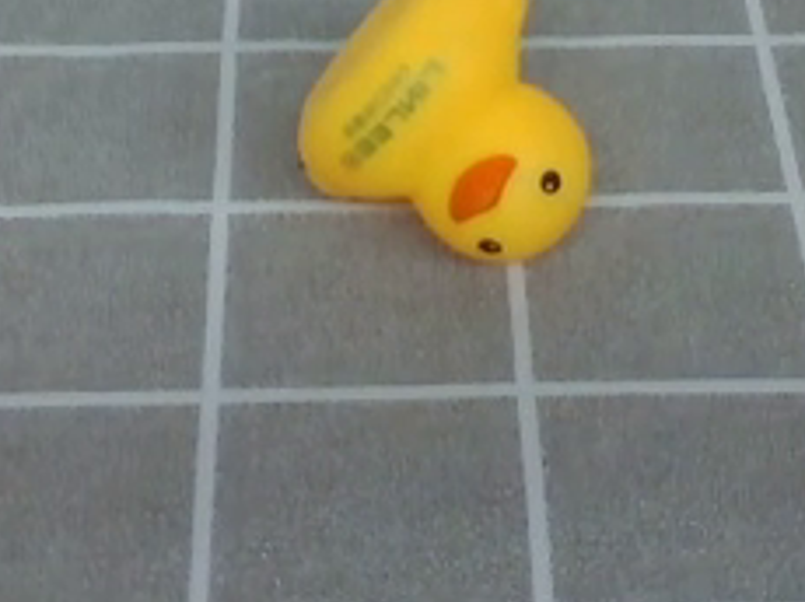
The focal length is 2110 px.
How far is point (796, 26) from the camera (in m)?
0.396
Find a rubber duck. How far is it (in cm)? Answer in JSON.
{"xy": [418, 113], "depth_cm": 33.3}
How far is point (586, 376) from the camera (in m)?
0.332
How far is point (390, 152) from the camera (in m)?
0.336
